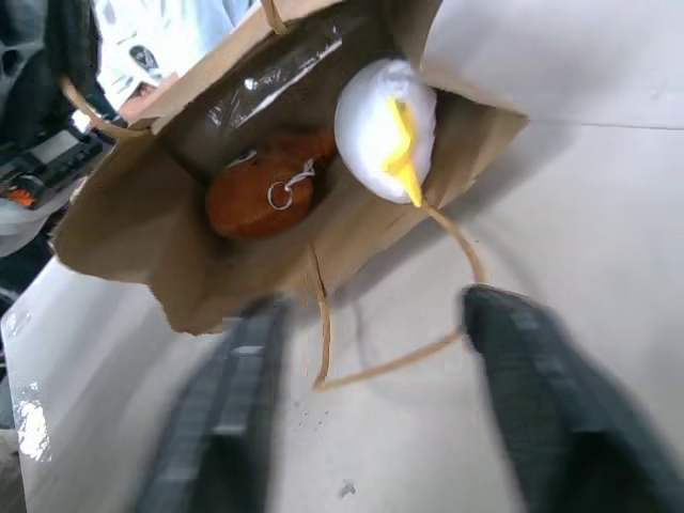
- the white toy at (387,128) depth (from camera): 18.2 cm
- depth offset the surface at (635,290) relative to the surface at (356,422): -3.5 cm
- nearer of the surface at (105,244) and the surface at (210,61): The surface at (210,61)
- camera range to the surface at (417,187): 18.7 cm
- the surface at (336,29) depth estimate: 21.8 cm
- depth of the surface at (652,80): 19.2 cm
